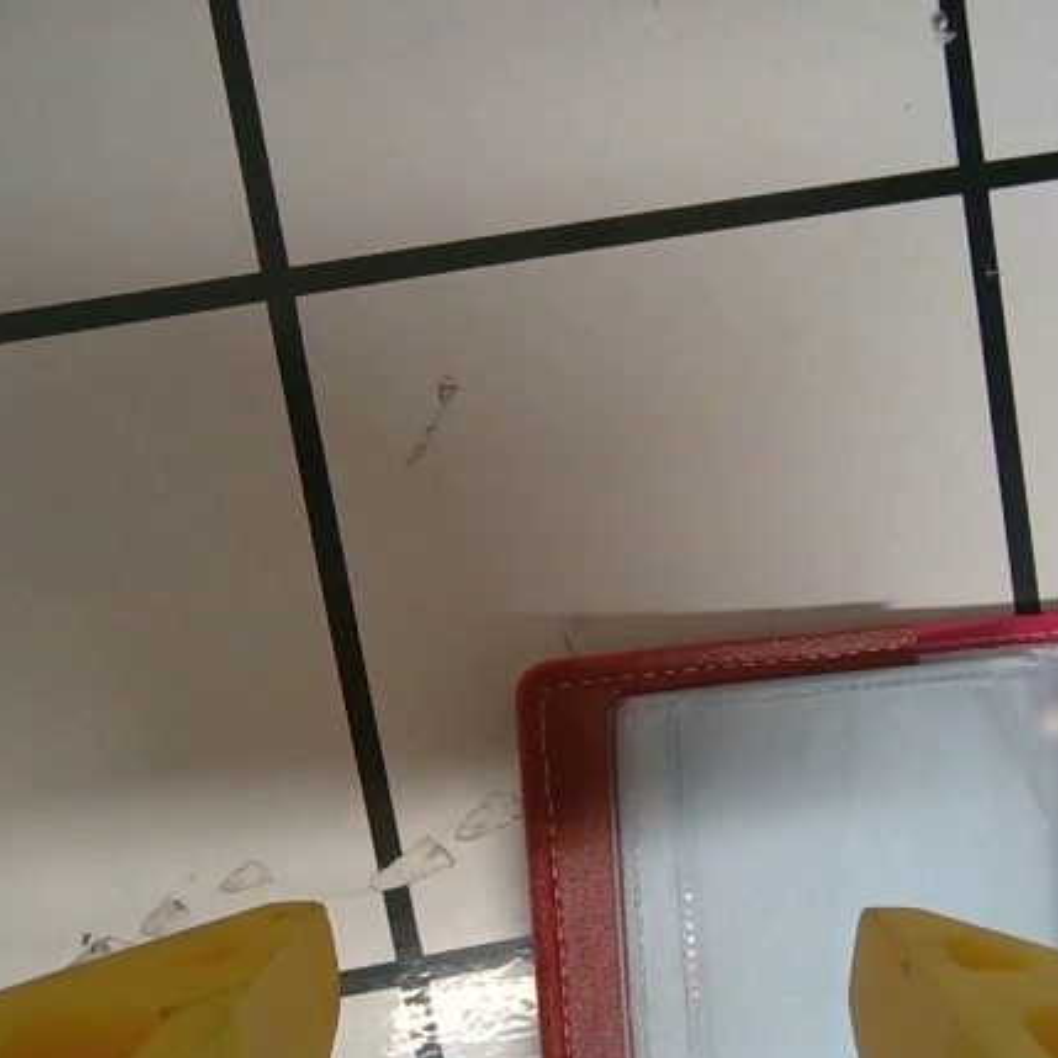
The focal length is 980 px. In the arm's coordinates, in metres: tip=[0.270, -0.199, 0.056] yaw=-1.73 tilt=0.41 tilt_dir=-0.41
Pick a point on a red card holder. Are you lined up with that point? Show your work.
Red card holder: pixel (573, 940)
Going straight down, the gripper lands at: (555, 810)
Offset right in the picture ~ 0.002 m
Offset up in the picture ~ -0.020 m
Picture right, in the arm's axes = (cos(yaw), sin(yaw)) = (cos(-1.73), sin(-1.73)) = (-0.159, -0.987)
Picture up, in the arm's axes = (-sin(yaw), cos(yaw)) = (0.987, -0.159)
Move = offset right * picture right + offset up * picture up = 0.002 * (-0.159, -0.987) + (-0.020) * (0.987, -0.159) = (-0.020, 0.001) m
Target = tip + move = (0.270, -0.199) + (-0.020, 0.001) = (0.250, -0.198) m
Distance to move = sqrt((-0.020)**2 + 0.001**2) = 0.02002 m
Lined up (within 0.02 m)? 0.02002 >= 0.02, so no
